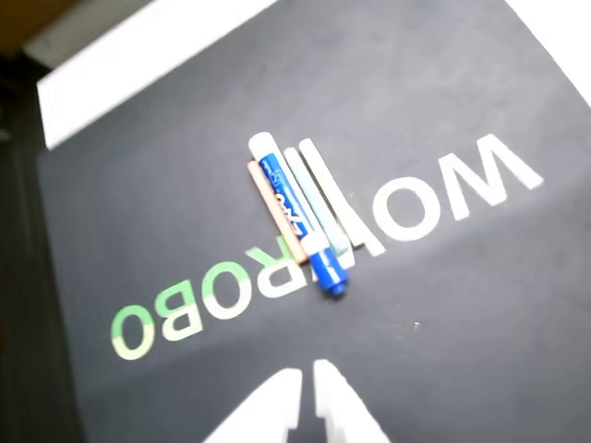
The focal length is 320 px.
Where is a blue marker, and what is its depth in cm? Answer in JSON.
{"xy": [333, 277], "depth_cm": 19.4}
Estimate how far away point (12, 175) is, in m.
0.310
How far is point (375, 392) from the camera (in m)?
0.193
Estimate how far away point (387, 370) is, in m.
0.193
